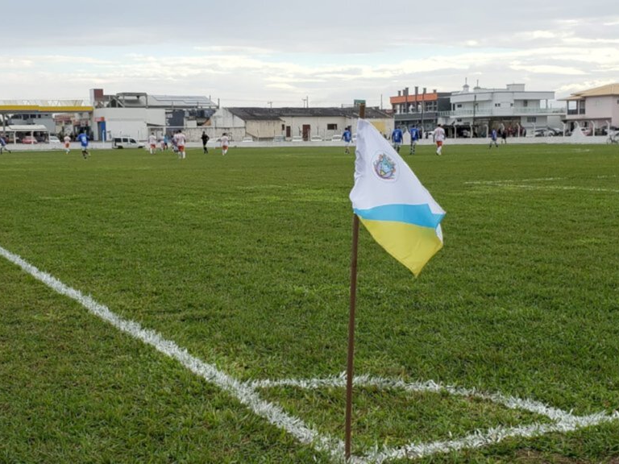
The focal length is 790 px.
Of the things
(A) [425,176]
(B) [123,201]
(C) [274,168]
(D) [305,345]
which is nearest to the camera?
(D) [305,345]

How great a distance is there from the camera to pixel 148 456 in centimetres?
343

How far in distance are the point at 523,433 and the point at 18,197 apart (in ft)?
46.5

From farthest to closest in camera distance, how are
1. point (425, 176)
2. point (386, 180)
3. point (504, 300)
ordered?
point (425, 176), point (504, 300), point (386, 180)

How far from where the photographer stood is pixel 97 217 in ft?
39.9

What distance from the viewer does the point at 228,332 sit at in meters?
5.35

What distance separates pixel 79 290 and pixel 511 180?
14.6m

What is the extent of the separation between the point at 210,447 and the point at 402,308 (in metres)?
2.72

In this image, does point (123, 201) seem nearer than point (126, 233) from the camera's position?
No

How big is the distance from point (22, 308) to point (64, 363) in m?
1.64

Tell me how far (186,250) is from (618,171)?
55.6ft

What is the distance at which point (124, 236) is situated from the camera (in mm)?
9965

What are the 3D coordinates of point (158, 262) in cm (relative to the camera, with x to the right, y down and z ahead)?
(-155, 31, 805)

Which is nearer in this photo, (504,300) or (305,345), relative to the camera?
(305,345)

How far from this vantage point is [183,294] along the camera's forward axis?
653 cm

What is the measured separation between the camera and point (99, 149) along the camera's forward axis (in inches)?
2521

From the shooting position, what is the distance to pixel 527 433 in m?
3.62

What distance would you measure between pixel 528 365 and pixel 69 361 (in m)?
2.71

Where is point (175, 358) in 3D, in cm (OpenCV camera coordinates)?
(-81, 77, 477)

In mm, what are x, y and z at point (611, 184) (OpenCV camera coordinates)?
(6696, -1046, 17503)

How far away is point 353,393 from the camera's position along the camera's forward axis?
4.15 meters

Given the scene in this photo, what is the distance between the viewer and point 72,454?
3450 millimetres

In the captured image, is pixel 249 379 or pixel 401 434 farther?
pixel 249 379
